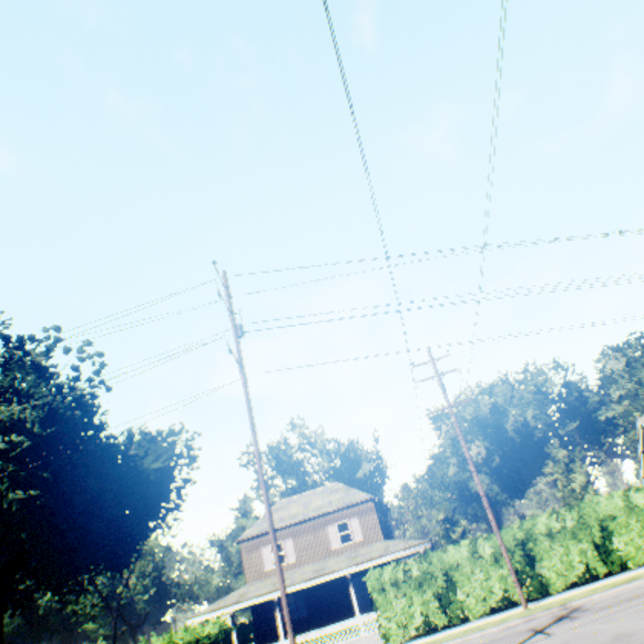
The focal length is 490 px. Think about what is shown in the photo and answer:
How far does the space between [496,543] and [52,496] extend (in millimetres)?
40024

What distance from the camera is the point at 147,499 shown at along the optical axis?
52257 mm

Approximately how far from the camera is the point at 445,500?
233ft

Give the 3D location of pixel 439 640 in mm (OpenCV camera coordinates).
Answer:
(4713, 12648, 18822)

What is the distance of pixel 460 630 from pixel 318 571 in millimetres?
14971

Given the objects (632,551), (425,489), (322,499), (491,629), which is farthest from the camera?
(425,489)

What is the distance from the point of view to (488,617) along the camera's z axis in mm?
20432

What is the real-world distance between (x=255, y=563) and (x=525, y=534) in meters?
21.3

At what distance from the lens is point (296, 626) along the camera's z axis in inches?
1312

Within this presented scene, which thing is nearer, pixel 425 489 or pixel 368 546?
pixel 368 546

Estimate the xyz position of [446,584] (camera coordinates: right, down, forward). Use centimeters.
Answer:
(606, 1265, 2275)

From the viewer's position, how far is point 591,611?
15.4 meters

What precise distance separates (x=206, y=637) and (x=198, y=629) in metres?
1.80

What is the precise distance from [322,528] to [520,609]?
718 inches

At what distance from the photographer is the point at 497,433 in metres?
75.1

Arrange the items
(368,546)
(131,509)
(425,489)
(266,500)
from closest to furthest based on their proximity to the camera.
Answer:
(266,500) < (368,546) < (131,509) < (425,489)

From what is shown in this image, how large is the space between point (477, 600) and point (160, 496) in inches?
1535

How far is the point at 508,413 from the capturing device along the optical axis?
70628 millimetres

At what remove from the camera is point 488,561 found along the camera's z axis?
21.5 metres

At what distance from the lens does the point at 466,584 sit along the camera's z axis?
2130 centimetres

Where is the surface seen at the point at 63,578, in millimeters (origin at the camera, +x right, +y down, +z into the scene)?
(-24269, 24741, 48897)

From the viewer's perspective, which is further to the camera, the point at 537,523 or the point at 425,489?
the point at 425,489

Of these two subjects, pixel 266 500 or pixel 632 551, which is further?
pixel 632 551
